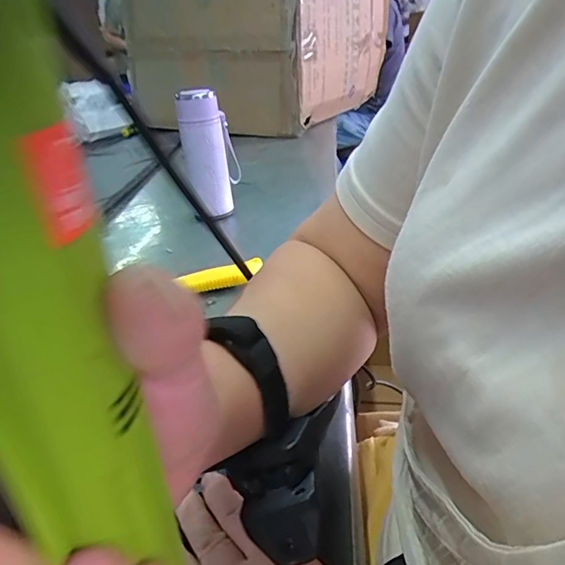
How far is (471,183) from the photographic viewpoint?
0.184 meters

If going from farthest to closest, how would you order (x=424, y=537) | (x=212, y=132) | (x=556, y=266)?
(x=212, y=132) → (x=424, y=537) → (x=556, y=266)

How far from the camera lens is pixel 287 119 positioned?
1.382 metres

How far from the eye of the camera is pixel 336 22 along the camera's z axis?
1.489 m

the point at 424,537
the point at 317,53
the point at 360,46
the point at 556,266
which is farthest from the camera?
the point at 360,46

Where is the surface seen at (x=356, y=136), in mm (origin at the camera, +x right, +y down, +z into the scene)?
(344, -681, 2247)

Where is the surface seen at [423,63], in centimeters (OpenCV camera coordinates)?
(7.0, -10.8, 23.7)

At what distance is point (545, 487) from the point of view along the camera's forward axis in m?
0.129

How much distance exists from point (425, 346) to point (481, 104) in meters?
0.100

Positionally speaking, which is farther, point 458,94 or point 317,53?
point 317,53

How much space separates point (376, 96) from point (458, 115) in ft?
6.988

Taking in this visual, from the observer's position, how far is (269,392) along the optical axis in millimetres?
211

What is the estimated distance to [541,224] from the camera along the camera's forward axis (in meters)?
0.157

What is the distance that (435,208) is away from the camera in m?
0.196

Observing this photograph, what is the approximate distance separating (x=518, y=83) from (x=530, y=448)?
13.3cm

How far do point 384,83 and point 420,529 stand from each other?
2189 millimetres

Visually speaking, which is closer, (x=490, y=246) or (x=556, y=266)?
(x=556, y=266)

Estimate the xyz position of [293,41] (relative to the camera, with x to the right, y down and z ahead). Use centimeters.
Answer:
(3.0, -67.3, 133.8)

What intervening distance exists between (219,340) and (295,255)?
4.67 inches

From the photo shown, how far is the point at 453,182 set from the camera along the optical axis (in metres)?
0.194

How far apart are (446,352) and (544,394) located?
0.136 feet

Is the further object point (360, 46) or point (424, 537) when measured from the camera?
point (360, 46)

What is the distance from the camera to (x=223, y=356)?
0.667 ft
